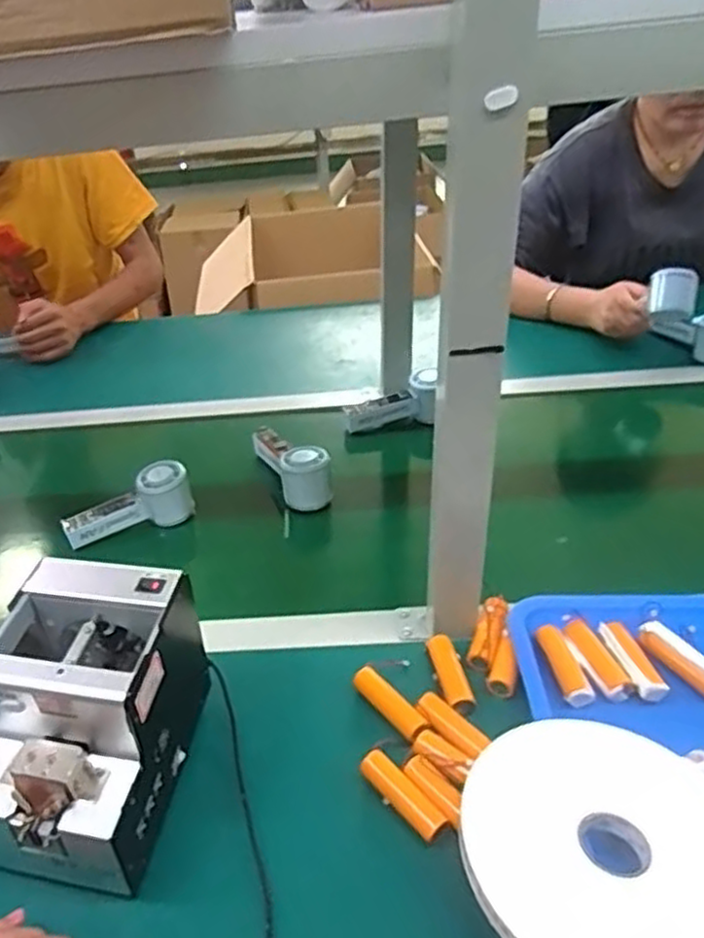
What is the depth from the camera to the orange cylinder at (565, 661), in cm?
60.2
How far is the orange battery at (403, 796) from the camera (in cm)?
52.6
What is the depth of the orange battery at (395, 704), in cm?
59.5
